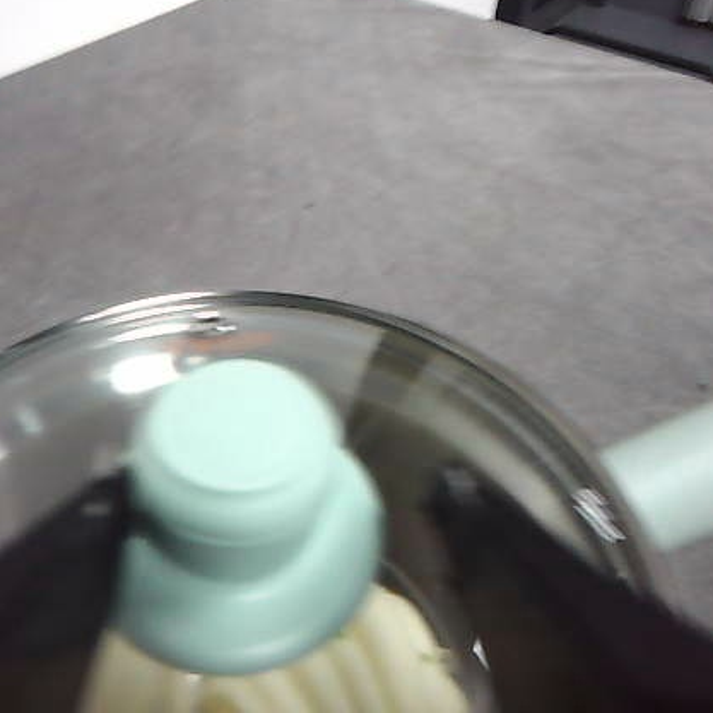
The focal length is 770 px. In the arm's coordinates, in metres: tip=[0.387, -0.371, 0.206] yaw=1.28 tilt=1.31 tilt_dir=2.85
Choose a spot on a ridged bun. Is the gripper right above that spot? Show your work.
Ridged bun: pixel (289, 684)
Spot straight below the gripper: (290, 490)
Gap right in the picture ≈ 0.000 m
Gap up in the picture ≈ -0.006 m
Picture right, in the arm's axes = (cos(yaw), sin(yaw)) = (cos(1.28), sin(1.28)) = (0.287, 0.958)
Picture up, in the arm's axes = (-sin(yaw), cos(yaw)) = (-0.958, 0.287)
Move = gap right * picture right + gap up * picture up = 0.000 * (0.287, 0.958) + (-0.006) * (-0.958, 0.287) = (0.006, -0.002) m
Target = tip + move = (0.387, -0.371) + (0.006, -0.002) = (0.393, -0.373) m
Distance to move = sqrt(0.006^2 + (-0.002)^2) = 0.006 m
Lined up (within 0.02 m)? 0.006 < 0.02, so yes
